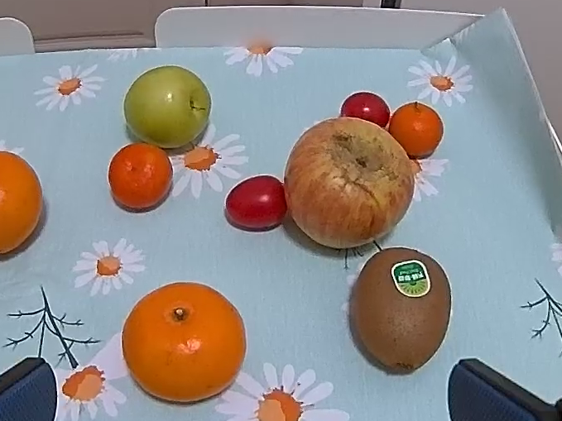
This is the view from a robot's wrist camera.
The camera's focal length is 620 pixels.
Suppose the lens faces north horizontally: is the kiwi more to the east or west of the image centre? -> east
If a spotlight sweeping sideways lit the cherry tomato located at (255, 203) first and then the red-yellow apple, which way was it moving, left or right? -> right
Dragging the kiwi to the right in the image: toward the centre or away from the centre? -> away from the centre
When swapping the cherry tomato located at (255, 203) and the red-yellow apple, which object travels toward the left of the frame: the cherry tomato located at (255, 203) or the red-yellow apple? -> the red-yellow apple
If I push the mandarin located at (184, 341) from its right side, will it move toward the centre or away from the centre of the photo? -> away from the centre
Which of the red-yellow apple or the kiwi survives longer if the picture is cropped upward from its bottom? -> the red-yellow apple
